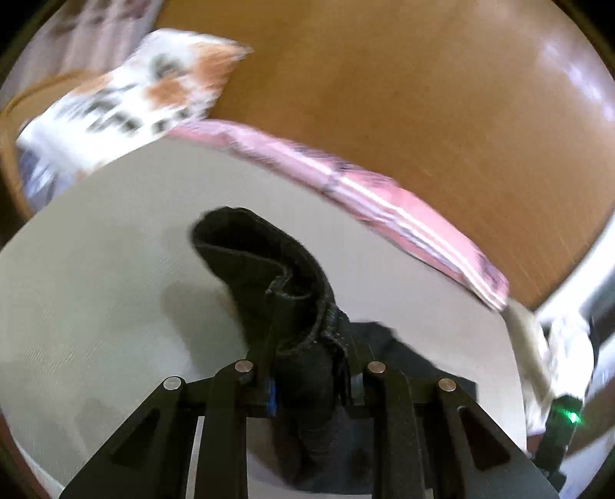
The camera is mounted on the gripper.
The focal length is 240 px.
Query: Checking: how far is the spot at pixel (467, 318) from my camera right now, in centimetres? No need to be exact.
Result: 47
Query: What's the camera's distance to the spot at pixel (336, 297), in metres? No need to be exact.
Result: 0.34
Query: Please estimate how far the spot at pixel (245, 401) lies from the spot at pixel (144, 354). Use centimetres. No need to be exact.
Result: 19
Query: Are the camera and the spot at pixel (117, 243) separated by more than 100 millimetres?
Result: yes
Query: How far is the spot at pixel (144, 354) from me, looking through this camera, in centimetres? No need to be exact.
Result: 18
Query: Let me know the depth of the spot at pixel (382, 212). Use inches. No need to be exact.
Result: 19
